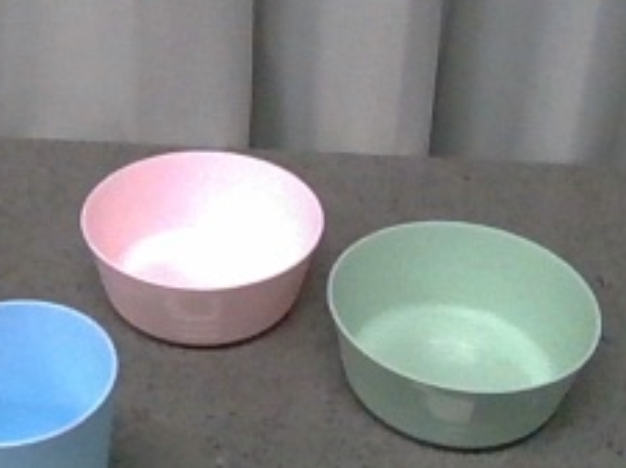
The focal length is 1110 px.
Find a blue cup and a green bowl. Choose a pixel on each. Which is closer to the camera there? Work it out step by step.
Blue cup: pixel (9, 386), depth ≈ 43.3 cm
Green bowl: pixel (472, 325), depth ≈ 53.7 cm
Comparison: 43.3 < 53.7
Closer to the camera: blue cup
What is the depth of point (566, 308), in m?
0.502
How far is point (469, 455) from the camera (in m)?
0.470
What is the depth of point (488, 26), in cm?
68.3
